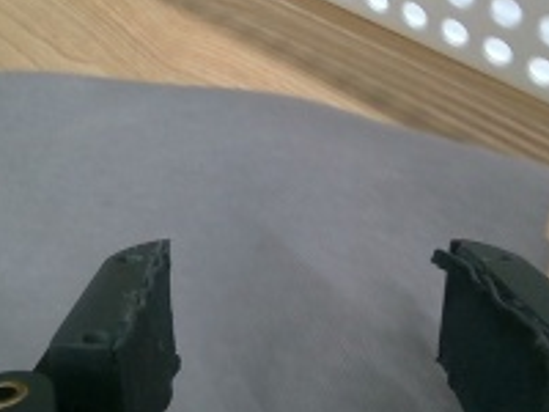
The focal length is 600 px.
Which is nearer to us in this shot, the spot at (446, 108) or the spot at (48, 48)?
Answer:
The spot at (446, 108)
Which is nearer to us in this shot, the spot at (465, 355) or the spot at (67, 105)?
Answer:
The spot at (465, 355)
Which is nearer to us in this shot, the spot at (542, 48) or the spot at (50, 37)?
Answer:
The spot at (542, 48)
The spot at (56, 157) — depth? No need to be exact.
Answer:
19cm
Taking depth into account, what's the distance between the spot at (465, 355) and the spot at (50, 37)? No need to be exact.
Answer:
21cm
